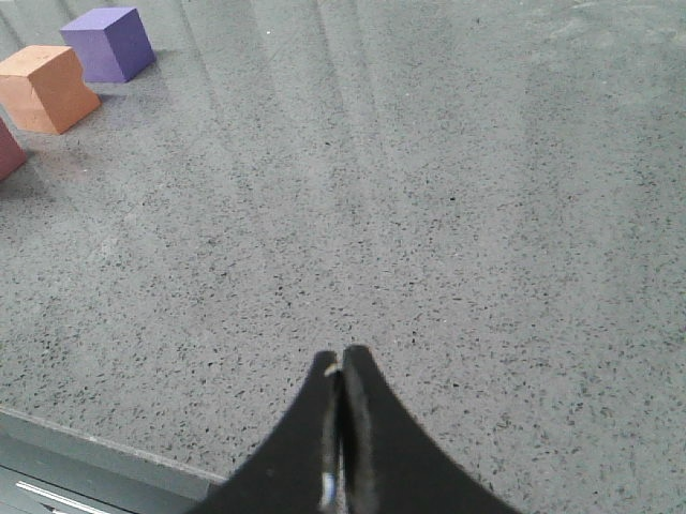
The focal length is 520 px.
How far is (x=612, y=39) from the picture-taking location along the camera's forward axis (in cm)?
46.6

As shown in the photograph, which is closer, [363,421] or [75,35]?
[363,421]

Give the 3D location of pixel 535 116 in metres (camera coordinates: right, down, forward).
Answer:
(0.142, -0.098, 0.398)

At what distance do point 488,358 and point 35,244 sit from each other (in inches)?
12.86

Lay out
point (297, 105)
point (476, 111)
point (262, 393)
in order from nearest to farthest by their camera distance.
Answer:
point (262, 393), point (476, 111), point (297, 105)

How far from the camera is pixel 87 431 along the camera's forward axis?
25.9 cm

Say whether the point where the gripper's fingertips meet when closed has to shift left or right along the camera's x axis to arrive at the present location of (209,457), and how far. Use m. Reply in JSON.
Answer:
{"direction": "left", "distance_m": 0.062}

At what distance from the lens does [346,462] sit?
0.315 feet

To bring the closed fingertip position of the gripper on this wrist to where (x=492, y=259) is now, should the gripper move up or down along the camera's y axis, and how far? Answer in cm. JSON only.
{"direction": "up", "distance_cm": 2.4}

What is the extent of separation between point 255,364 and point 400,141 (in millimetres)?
213

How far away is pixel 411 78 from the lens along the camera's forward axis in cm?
47.8

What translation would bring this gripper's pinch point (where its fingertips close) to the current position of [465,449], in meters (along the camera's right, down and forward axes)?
(0.049, 0.053, 0.103)

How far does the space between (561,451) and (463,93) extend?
12.23 inches

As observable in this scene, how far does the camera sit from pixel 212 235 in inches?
14.06

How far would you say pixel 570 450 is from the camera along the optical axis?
21.3 centimetres

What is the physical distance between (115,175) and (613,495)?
0.409 meters

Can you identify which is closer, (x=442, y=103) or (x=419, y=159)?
(x=419, y=159)

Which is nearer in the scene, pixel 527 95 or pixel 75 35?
pixel 527 95

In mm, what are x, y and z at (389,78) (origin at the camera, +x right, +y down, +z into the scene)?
(39, -154, 485)

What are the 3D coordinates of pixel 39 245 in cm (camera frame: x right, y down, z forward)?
(-22.2, 0.0, 38.2)

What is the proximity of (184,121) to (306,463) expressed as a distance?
18.38 inches

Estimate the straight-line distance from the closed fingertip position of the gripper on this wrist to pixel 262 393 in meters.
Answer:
0.152

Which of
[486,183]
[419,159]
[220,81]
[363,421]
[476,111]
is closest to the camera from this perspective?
[363,421]

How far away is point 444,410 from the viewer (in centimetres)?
23.5

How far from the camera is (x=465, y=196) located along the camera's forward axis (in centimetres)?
34.2

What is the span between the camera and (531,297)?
0.273 metres

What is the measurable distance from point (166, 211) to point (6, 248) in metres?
0.119
